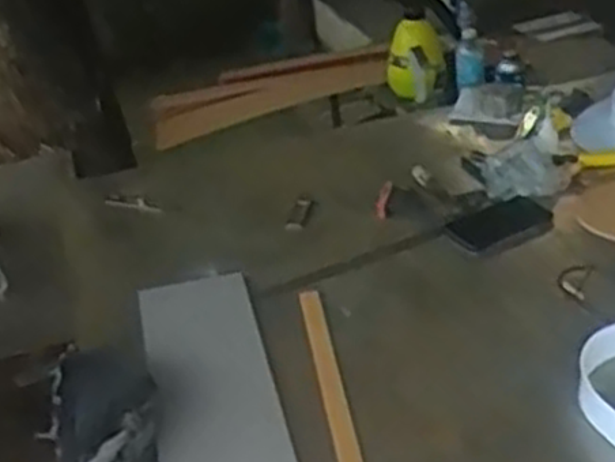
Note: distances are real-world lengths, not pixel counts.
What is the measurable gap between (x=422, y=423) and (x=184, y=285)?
395 millimetres

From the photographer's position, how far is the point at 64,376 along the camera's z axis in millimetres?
1252

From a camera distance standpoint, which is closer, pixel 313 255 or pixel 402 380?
pixel 402 380

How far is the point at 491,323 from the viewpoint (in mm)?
1297

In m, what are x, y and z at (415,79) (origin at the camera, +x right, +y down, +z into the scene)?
(0.231, -0.322, 2.114)

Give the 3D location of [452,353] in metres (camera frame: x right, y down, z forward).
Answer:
(0.185, 0.156, 1.268)

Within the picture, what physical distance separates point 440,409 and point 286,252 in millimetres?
391

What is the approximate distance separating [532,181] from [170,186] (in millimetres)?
577

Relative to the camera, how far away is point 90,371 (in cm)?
123.5

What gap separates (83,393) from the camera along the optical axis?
1.210m

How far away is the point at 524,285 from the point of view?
4.438 ft

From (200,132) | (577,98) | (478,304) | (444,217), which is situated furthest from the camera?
(200,132)

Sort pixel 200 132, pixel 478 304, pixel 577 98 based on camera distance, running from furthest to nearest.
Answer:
pixel 200 132 > pixel 577 98 > pixel 478 304

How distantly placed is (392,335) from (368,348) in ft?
0.131

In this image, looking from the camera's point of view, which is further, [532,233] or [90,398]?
[532,233]

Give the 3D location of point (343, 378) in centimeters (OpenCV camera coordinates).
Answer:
(4.5, 18.1, 123.3)

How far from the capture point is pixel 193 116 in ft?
7.928

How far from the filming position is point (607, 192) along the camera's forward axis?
1492 millimetres

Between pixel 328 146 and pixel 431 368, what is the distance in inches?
22.78

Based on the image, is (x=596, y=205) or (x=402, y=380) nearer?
(x=402, y=380)

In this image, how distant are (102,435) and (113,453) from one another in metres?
0.031

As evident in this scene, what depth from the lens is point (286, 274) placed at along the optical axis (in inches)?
55.10

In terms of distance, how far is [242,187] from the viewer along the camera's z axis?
1.700 m
